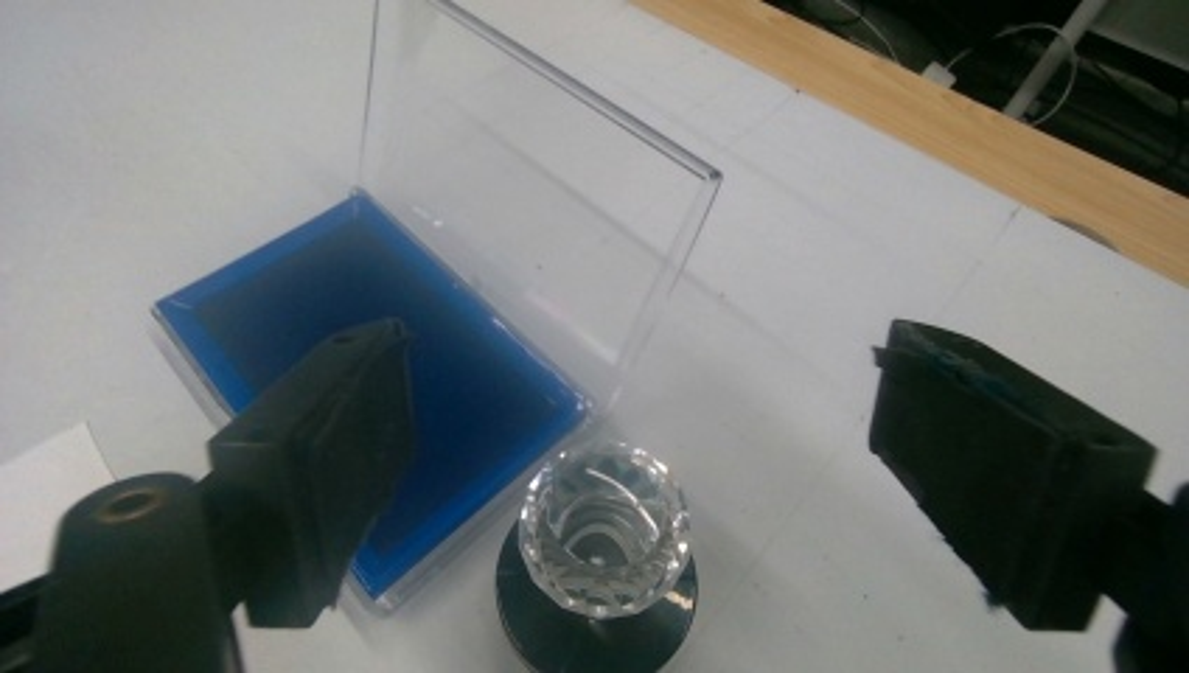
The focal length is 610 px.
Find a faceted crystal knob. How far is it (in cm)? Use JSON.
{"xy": [604, 514], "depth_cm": 12.0}
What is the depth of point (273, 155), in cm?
27.7
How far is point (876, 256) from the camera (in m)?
0.257
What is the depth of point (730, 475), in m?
0.199
